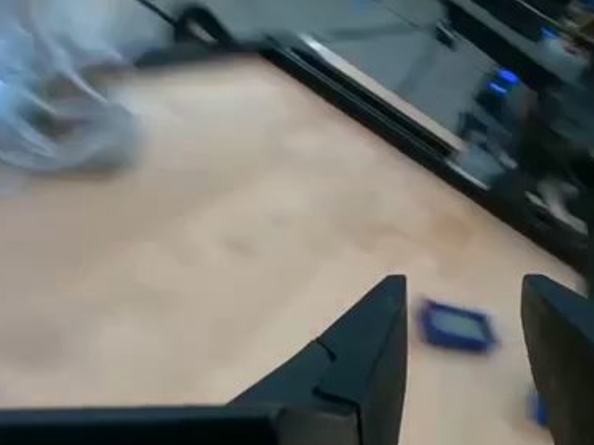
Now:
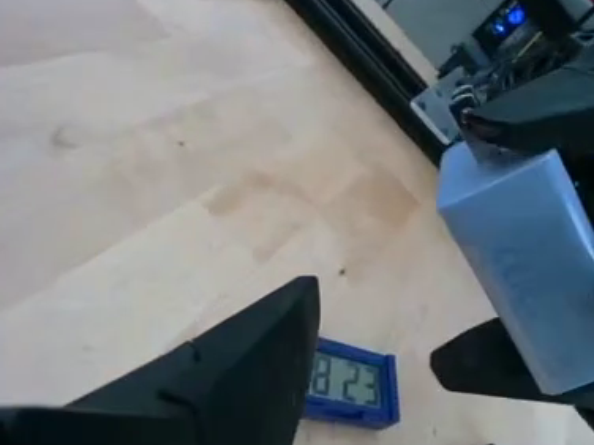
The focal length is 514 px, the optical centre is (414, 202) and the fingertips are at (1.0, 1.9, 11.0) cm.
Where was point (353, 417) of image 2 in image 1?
[470, 345]
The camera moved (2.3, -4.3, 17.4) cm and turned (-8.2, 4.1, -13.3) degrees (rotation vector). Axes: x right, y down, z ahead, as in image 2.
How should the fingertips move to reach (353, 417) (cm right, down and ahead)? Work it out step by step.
Match in image 1: (470, 345)
Lens distortion: small
Corrected for the turn = (470, 345) rotated by (8.2, -4.1, 13.3) degrees = (407, 273)
Shift in y = 273 - 417 = -144 px
Pixels from centre = 273 - 202 = 71 px
Depth = (focal length * move down - pixels from centre * move ahead) / shift = (514 * (-4.3) - 71 * 17.4) / (-144) = (-2210.2 - 1235.4) / (-144) = -3445.6 / (-144) = 23.9 cm
Right of the camera = (x - centre x) * depth / focal length = (353 - 414) * 23.9 / 514 = -2.8 cm
Down from the camera = (y - centre y) * depth / focal length = (417 - 202) * 23.9 / 514 = 10.0 cm
Offset = (right, down, depth) - fingertips = (-2.8, 10.0, 23.9) - (1.0, 1.9, 11.0) = (-3.8, 8.1, 12.9) cm
Between the fingers? no
